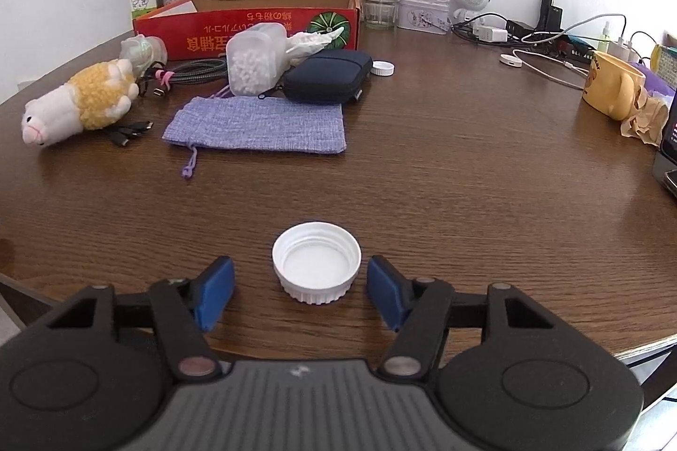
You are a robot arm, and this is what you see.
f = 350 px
The distance separating the white ribbed plastic cap at pixel x=315, y=268 and the brown wooden table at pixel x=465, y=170 is roughly 15.0 cm.
Comparing the white ribbed plastic cap with the red cardboard box, the object at greater depth is the red cardboard box.
Side to side, the width of the white ribbed plastic cap is about 4.0 cm.
